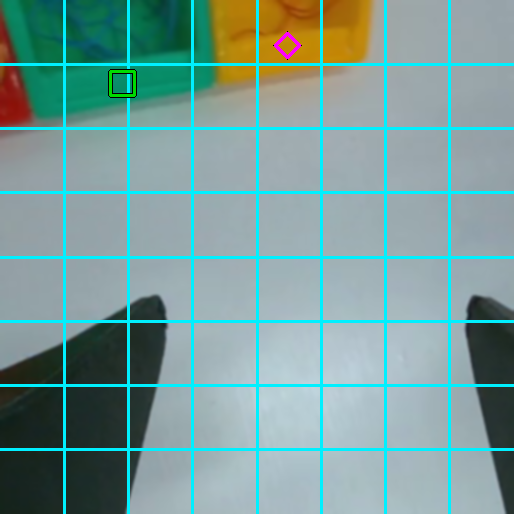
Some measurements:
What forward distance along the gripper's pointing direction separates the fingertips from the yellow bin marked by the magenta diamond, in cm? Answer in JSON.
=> {"result_cm": 29.5}
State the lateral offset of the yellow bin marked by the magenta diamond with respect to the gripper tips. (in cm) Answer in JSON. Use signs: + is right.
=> {"right_cm": -2.2}
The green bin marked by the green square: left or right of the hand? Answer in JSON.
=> {"result": "left"}
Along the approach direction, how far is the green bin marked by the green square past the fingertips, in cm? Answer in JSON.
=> {"result_cm": 24.4}
